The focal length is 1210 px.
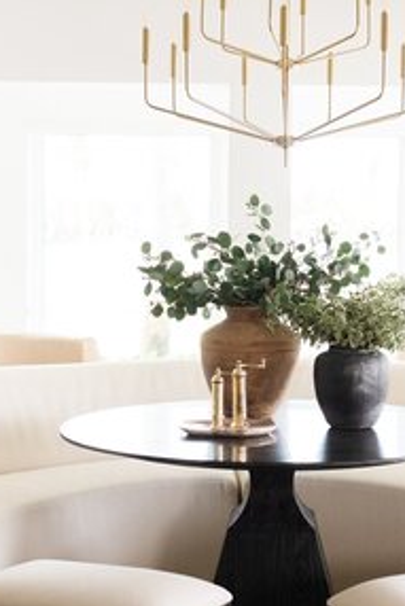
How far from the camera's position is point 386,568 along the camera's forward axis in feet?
12.2

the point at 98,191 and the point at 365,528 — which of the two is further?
the point at 98,191

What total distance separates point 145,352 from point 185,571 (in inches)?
121

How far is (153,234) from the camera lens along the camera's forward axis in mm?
6819

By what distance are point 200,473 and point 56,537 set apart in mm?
523

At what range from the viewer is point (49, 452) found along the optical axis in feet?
13.2

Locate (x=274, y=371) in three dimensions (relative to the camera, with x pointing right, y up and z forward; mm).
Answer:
(196, -187, 3292)

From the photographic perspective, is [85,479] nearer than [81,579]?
No

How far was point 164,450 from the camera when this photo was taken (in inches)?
113

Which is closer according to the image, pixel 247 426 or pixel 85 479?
pixel 247 426

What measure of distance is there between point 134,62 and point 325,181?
169 cm

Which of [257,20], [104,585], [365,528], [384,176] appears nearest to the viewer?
[104,585]

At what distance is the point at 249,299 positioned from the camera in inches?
129

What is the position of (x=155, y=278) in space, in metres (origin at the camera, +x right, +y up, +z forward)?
(-0.13, 0.07, 3.29)

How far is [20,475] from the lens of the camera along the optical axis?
3.85 m

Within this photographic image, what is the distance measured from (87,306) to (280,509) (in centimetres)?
392

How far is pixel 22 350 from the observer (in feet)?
17.0

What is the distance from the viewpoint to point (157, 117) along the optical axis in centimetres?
671

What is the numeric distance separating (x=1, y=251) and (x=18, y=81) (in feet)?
5.56

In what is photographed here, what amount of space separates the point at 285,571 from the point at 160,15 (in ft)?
9.84

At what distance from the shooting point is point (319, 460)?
9.06ft

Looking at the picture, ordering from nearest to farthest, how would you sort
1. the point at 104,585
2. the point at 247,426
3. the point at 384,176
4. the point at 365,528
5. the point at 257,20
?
the point at 104,585 < the point at 247,426 < the point at 365,528 < the point at 257,20 < the point at 384,176

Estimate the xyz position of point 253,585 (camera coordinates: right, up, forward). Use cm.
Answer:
(13, -73, 315)
